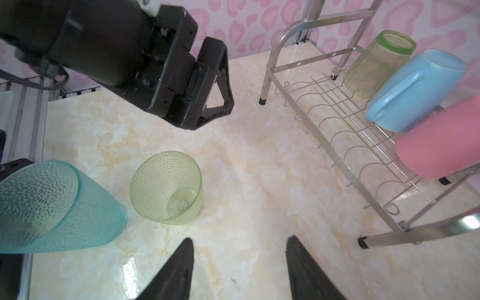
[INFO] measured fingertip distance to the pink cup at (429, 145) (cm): 31.8
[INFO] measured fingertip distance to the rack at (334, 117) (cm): 38.9
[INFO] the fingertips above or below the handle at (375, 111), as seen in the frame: below
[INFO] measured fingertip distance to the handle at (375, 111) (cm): 31.3
